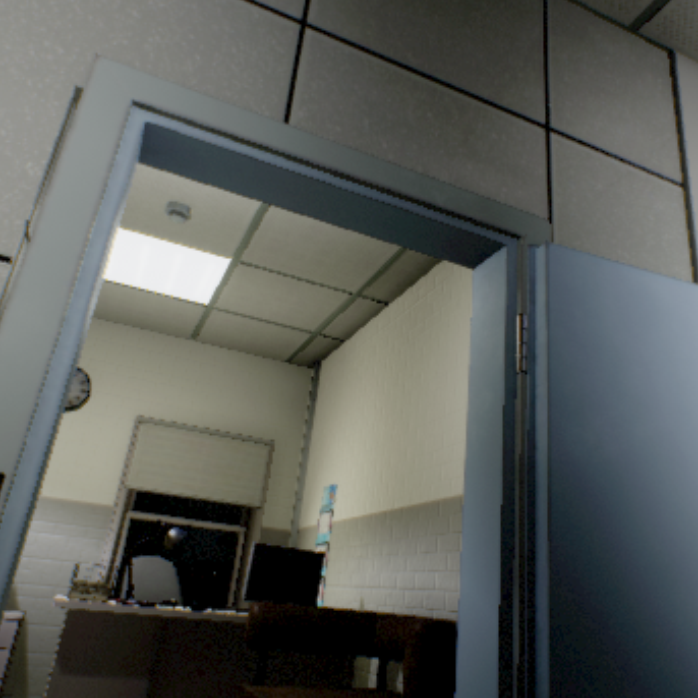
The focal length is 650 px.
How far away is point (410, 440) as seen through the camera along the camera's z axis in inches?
174

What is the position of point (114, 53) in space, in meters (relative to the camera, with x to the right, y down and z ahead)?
(-0.60, -0.77, 1.71)

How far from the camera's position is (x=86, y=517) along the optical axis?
593cm

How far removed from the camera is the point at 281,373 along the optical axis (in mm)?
6999

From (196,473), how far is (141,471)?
0.49 metres

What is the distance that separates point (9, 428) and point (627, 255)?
1.93 meters

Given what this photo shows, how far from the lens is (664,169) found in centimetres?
245

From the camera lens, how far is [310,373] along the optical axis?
7118 mm

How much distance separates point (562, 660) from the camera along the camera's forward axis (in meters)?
1.55

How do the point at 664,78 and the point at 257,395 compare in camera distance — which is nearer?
the point at 664,78

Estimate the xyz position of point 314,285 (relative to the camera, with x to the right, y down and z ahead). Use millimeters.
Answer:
(-258, -515, 5221)

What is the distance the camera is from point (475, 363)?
6.66 feet

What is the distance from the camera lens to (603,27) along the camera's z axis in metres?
2.58

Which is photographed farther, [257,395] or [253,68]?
[257,395]

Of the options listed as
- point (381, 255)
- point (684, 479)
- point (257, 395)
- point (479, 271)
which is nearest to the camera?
point (684, 479)

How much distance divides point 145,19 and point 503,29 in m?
1.29

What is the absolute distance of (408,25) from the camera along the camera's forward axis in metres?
2.15

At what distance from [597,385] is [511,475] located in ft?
1.19

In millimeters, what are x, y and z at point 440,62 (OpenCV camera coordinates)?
(317, -976, 2158)

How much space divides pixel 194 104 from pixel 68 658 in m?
3.22

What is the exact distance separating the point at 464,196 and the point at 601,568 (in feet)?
3.68

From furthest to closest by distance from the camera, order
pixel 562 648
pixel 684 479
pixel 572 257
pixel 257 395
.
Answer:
pixel 257 395, pixel 572 257, pixel 684 479, pixel 562 648

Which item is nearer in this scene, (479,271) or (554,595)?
(554,595)
